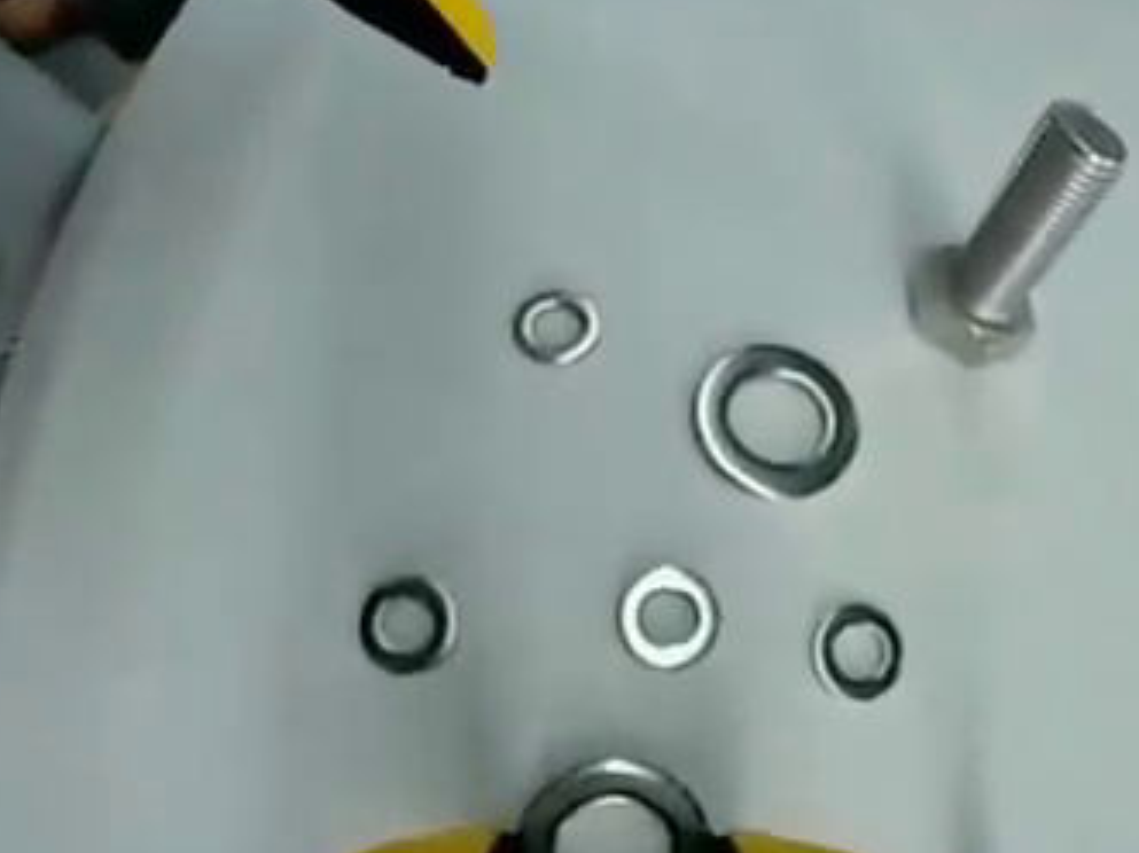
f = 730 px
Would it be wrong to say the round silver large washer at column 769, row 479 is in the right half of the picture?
no

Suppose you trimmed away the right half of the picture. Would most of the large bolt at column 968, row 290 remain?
no

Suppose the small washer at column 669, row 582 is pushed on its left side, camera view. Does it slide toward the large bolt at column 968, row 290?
yes

